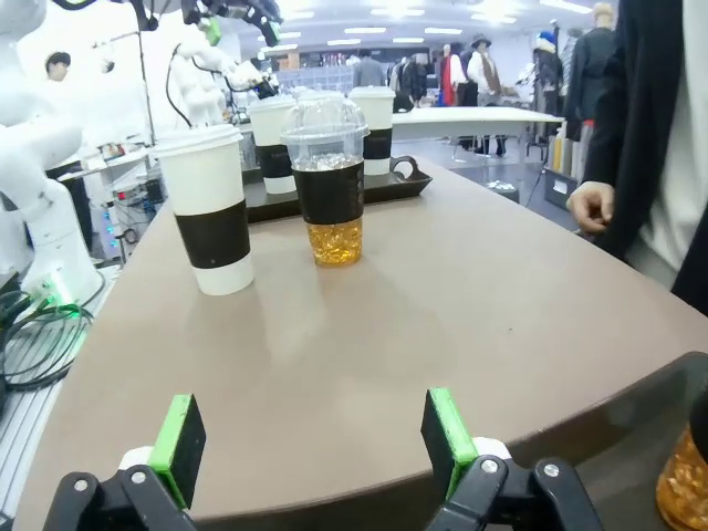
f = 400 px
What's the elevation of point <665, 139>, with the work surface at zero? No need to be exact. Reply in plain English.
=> Its height is 14 cm.
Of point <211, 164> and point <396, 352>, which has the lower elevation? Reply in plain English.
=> Point <396, 352> is lower.
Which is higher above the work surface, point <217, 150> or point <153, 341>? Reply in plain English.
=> It's point <217, 150>.
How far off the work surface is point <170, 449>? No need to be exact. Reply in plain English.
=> It's 12 cm up.
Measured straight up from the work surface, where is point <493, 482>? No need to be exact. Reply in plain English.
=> It's 11 cm up.
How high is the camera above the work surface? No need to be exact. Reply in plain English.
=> The camera is at 19 cm.
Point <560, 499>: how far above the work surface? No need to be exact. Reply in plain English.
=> Its height is 11 cm.
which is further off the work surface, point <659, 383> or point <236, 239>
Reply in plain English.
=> It's point <236, 239>.
